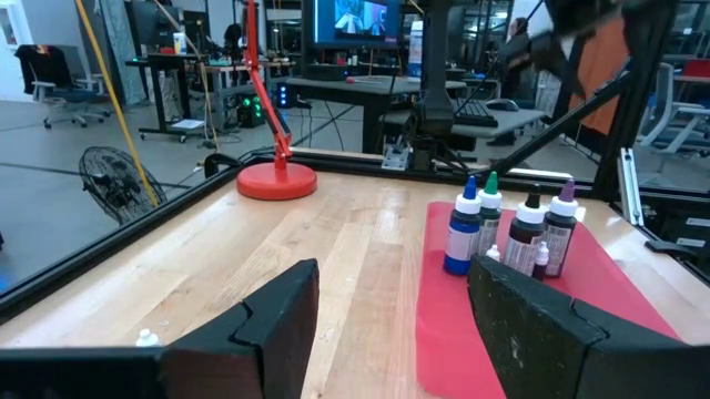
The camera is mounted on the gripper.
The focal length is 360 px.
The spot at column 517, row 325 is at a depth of 7.9 centimetres.
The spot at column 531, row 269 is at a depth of 42.7 centimetres.
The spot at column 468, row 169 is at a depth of 77.9 centimetres.
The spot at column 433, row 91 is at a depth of 69.4 centimetres.
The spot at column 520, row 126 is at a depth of 111.4 centimetres.
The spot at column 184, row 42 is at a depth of 327.3 centimetres.
